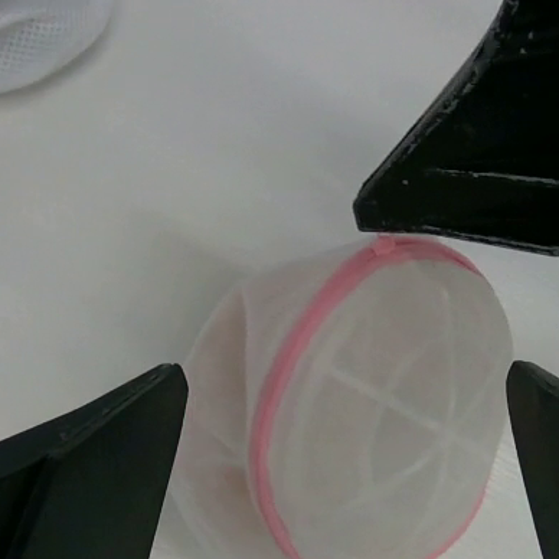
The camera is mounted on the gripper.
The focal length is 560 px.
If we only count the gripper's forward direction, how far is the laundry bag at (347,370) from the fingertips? Estimated 4.0 cm.
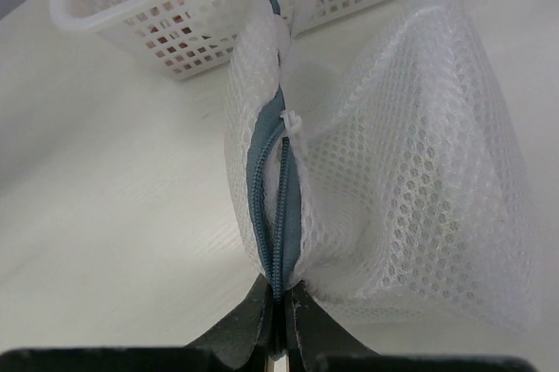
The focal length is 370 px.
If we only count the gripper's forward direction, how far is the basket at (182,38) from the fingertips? Estimated 22.3 cm.
